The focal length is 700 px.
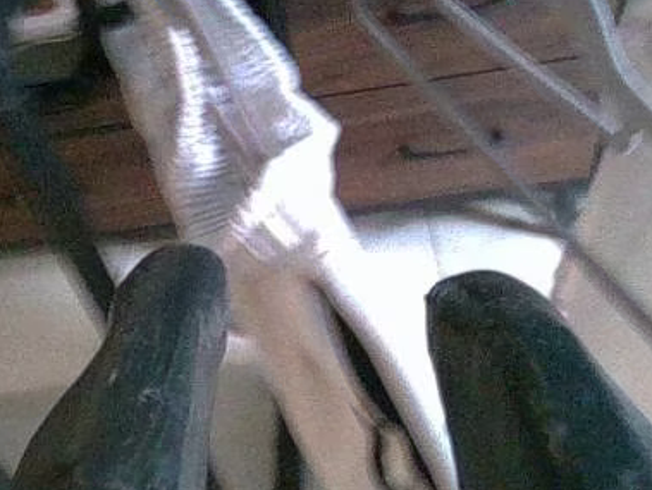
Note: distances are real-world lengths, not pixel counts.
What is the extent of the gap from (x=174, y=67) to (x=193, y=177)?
0.051 metres

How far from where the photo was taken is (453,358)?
0.305 ft

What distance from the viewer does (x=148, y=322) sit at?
7.4cm

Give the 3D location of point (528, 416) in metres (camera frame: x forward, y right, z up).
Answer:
(0.072, 0.020, -0.017)

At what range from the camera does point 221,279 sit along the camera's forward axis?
0.320 feet

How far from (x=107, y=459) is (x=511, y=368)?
43mm

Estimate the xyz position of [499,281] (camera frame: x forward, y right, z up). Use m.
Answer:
(0.098, 0.024, -0.005)

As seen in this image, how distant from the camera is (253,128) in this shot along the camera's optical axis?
1.016 feet

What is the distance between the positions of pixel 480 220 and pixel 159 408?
114.6 centimetres

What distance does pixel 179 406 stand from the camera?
2.61 inches

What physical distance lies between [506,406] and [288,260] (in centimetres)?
20.3

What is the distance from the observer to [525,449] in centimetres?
7.1

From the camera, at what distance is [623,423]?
6.9 centimetres

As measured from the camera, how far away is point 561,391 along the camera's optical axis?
0.235ft

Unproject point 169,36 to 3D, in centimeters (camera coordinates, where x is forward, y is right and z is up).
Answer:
(30.2, -7.0, 9.3)

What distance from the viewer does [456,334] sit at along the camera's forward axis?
93 mm
